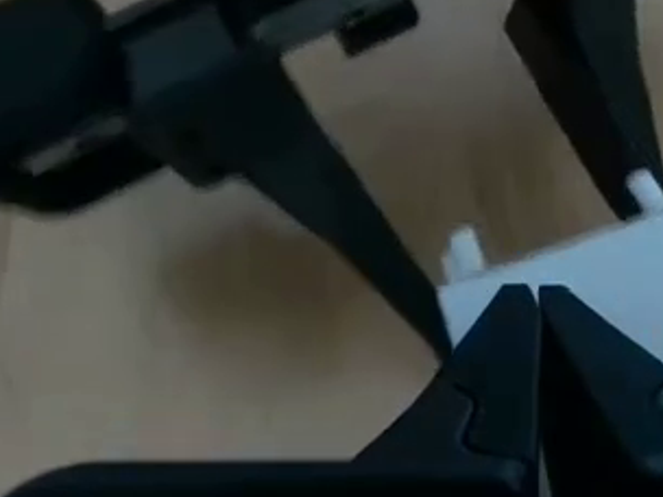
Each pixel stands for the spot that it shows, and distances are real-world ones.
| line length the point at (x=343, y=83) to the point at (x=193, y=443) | 10.5 cm. |
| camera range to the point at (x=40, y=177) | 15.4 cm. |
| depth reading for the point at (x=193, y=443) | 17.2 cm. |
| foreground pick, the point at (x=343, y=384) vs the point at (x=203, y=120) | The point at (x=203, y=120). |
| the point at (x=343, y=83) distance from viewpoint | 21.1 cm. |
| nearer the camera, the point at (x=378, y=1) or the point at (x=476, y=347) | The point at (x=476, y=347). |
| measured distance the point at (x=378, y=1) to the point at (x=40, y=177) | 7.7 cm. |
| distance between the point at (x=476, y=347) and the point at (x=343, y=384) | 8.8 cm. |
